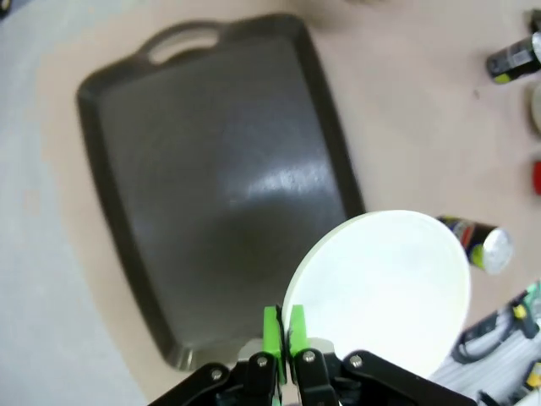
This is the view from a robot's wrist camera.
What's the distance from my viewpoint to the white bowl seen at (380, 288) in mm?
About 145 millimeters.

How far is the surface at (319, 133) from the surface at (105, 79) in mm?
About 267 millimeters.

Work out how far the surface at (105, 79) is from the camera's viewpoint. [mm]
About 311 millimeters.

Compute the depth difference, the surface at (197, 147) minus the surface at (393, 331). [mm]
About 192 millimeters.

